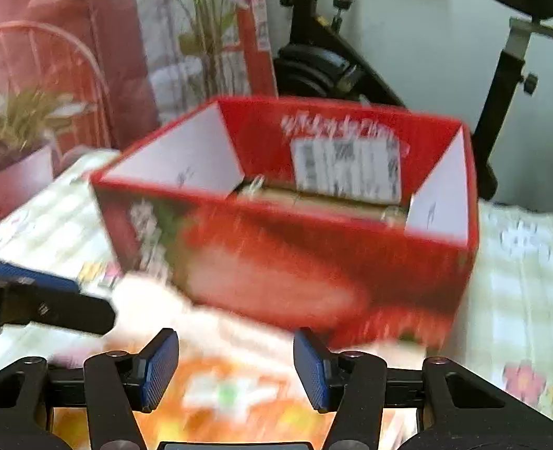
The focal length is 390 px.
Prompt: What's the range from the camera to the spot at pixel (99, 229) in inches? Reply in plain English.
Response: Maybe 18.9 inches.

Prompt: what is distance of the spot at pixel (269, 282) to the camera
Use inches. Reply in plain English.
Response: 11.4 inches.

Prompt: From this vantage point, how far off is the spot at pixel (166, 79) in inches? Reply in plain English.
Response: It's roughly 31.6 inches from the lens.

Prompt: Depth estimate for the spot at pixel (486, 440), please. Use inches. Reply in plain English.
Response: The depth is 2.1 inches.

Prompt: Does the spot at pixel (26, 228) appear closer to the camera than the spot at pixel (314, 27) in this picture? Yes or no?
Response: Yes.

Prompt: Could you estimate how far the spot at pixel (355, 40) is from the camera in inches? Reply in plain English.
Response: 49.1 inches or so.

